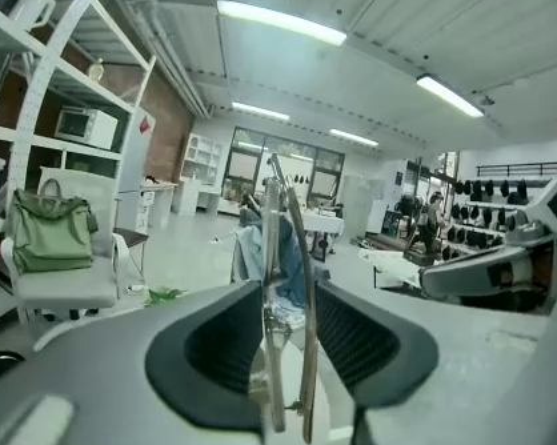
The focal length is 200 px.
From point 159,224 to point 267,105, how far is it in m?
2.866

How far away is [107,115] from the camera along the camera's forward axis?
3.554ft

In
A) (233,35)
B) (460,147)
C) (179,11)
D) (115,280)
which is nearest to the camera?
(115,280)

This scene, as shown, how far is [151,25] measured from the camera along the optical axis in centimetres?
134.1

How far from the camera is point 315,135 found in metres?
4.205

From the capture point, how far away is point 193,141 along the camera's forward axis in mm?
4079

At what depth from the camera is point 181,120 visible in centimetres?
375.1

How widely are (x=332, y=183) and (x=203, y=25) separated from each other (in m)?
3.911

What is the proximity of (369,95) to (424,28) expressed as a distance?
1.572m

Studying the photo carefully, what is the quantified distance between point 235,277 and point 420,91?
3246 mm

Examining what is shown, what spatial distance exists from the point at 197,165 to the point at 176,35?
2702mm

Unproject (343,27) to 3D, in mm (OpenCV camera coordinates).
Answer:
(671, -1984, 1412)

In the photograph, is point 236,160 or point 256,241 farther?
point 236,160

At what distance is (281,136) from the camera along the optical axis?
13.781ft

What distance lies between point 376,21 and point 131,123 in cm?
249.9

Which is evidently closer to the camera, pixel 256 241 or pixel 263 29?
pixel 256 241

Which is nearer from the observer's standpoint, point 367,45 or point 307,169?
point 367,45

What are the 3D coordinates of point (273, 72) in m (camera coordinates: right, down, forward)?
(-0.092, -2.357, 2.627)

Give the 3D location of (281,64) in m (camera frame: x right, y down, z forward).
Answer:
(0.034, -2.285, 2.365)

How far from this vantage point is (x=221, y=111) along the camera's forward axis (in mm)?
3996

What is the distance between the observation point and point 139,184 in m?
1.922

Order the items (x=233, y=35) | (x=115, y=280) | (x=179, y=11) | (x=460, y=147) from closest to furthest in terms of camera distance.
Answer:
1. (x=115, y=280)
2. (x=179, y=11)
3. (x=233, y=35)
4. (x=460, y=147)

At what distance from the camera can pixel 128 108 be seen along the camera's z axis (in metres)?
1.268
